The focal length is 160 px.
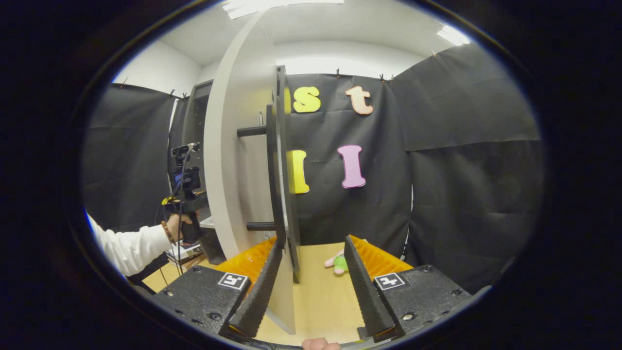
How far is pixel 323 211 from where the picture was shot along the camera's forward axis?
1073mm

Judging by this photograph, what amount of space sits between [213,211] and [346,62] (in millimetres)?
1541

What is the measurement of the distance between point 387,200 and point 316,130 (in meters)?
0.782

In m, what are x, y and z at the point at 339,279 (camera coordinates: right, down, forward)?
(0.126, 0.524, 0.567)

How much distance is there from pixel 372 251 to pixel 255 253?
0.095 metres

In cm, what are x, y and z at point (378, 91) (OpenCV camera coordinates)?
(53.2, -79.2, 97.5)

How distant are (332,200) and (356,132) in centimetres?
57.0

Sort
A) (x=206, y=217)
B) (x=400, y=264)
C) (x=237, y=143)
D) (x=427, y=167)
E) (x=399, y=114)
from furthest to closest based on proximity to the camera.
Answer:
(x=399, y=114) → (x=427, y=167) → (x=206, y=217) → (x=237, y=143) → (x=400, y=264)

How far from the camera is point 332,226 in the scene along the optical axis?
3.573 feet

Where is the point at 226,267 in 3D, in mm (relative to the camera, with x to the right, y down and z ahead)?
(-59, 69, 79)

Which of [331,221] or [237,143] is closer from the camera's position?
[237,143]

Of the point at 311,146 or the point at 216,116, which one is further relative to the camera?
the point at 311,146

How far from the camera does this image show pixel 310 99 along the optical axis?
1.008 meters

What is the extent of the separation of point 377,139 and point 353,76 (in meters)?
0.651

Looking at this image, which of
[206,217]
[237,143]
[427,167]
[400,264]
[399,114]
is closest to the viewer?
[400,264]

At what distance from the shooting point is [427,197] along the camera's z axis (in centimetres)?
89.1

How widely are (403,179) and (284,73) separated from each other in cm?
108.1

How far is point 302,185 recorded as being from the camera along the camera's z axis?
1055 mm

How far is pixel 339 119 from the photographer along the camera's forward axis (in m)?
1.021

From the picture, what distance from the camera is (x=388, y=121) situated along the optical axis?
100.0cm

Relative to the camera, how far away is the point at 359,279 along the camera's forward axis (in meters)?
0.080

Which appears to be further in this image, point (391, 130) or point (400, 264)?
point (391, 130)

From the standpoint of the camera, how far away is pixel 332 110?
1022mm
